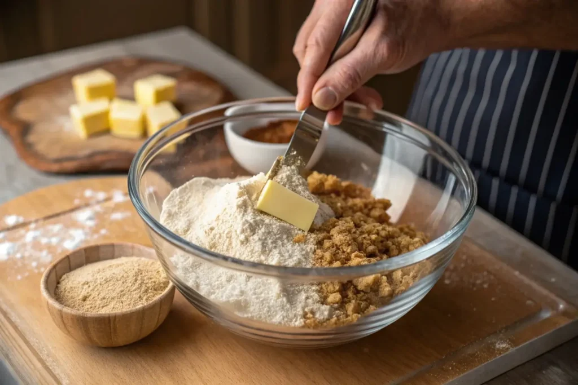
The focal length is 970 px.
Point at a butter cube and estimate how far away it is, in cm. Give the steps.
Position in the image: (287, 206)
Edges: (261, 191), (313, 218)
Size in pixels = √((313 − 261)² + (218 − 191)²) = 59 px
Real size ≈ 4.3 cm
Distance from the camera = focal length × real size / size in pixels = 970 × 4.3 / 59 = 70.7 cm
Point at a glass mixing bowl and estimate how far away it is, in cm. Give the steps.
Position in the image: (342, 155)
Edges: (131, 193), (472, 216)
Size in pixels = √((472 − 131)² + (216 − 193)²) = 342 px
Real size ≈ 29.0 cm
Distance from the camera = focal length × real size / size in pixels = 970 × 29.0 / 342 = 82.3 cm
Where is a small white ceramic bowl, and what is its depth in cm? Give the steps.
Position in the image: (261, 150)
Edges: (225, 134), (325, 143)
Size in pixels = √((325 − 225)² + (143 − 134)²) = 100 px
Real size ≈ 9.0 cm
Distance from the camera = focal length × real size / size in pixels = 970 × 9.0 / 100 = 87.3 cm
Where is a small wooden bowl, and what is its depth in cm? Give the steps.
Position in the image: (104, 321)
Edges: (43, 277), (162, 322)
Size in pixels = √((162 − 43)² + (322 − 277)²) = 127 px
Real size ≈ 9.2 cm
Distance from the camera = focal length × real size / size in pixels = 970 × 9.2 / 127 = 70.3 cm
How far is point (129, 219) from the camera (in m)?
0.862
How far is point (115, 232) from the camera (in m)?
0.842
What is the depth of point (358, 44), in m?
0.775
